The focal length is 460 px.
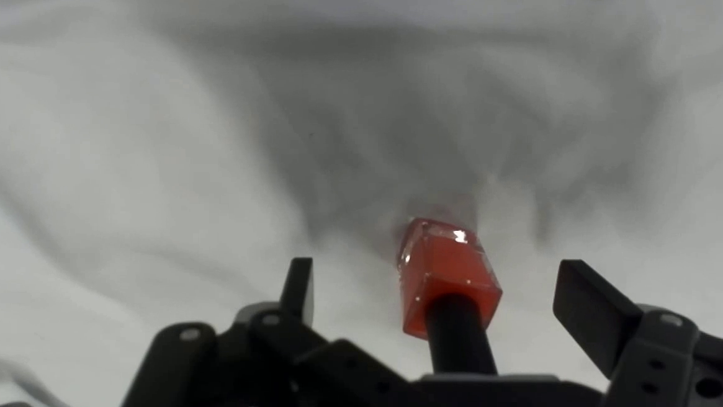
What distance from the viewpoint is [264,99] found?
0.549ft

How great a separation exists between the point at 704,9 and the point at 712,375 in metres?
0.115

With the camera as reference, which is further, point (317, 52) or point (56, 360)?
point (56, 360)

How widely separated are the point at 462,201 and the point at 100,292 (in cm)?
16.5

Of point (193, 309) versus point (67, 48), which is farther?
point (193, 309)

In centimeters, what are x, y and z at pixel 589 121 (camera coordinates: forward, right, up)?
(16.8, 8.2, 3.0)

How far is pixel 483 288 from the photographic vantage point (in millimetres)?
148

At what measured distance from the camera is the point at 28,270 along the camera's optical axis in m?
0.200

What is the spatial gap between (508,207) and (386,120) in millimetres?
60

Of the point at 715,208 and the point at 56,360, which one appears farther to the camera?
the point at 56,360

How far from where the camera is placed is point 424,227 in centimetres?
18.0

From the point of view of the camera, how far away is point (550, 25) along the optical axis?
156 millimetres

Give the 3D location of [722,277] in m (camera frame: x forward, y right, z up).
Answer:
(0.192, 0.149, -0.030)

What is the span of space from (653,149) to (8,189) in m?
0.253

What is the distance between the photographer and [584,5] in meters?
0.153

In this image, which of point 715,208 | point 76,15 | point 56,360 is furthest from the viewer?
point 56,360

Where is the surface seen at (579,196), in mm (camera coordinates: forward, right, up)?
(179, 85, 3)

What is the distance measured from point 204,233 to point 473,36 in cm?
13.0

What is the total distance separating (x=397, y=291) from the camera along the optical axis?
7.83 inches

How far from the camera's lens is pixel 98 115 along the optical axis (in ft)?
0.562

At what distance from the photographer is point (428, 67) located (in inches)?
6.36

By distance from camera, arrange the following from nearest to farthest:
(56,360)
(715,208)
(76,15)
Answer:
(76,15) → (715,208) → (56,360)

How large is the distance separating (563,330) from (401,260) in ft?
0.273
